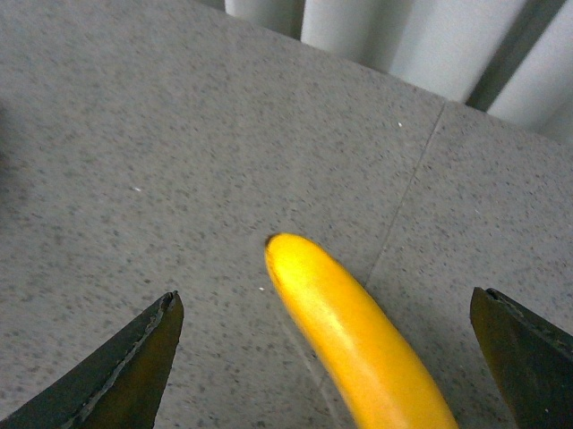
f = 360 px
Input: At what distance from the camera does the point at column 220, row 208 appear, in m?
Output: Maybe 0.22 m.
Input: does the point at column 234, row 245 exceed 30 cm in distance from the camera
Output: nope
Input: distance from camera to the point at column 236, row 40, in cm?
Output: I'd say 31 cm.
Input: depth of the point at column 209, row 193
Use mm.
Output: Looks like 229 mm.
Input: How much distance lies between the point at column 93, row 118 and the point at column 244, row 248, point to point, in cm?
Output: Looks like 15 cm.
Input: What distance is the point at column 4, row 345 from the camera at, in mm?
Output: Close to 176 mm.
